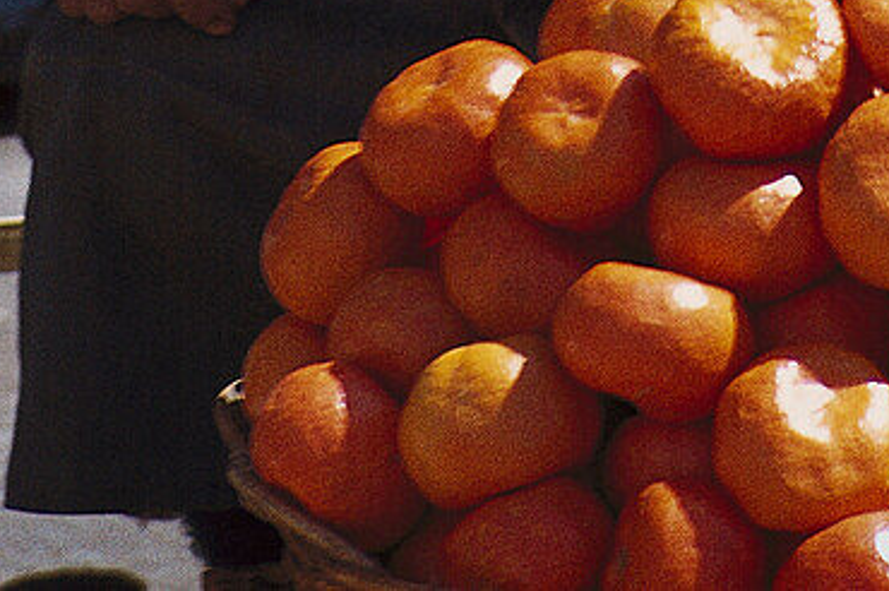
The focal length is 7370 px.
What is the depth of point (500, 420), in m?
2.560
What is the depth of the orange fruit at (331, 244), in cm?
266.0
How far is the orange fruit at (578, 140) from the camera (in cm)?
260.3
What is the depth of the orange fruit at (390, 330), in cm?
261.2
